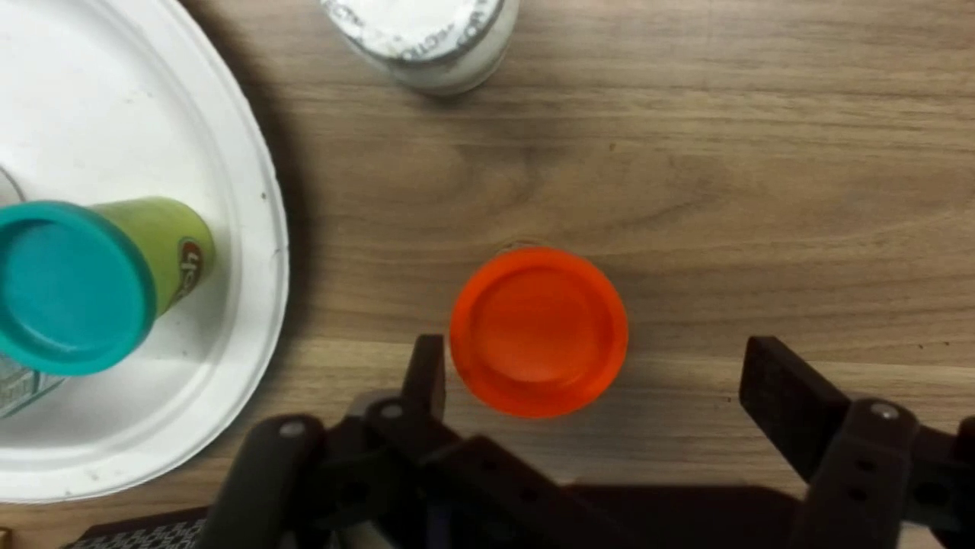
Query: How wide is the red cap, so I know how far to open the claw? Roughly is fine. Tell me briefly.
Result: Roughly 0.05 m.
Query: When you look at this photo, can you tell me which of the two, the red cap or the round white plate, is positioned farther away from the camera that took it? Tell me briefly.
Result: The round white plate.
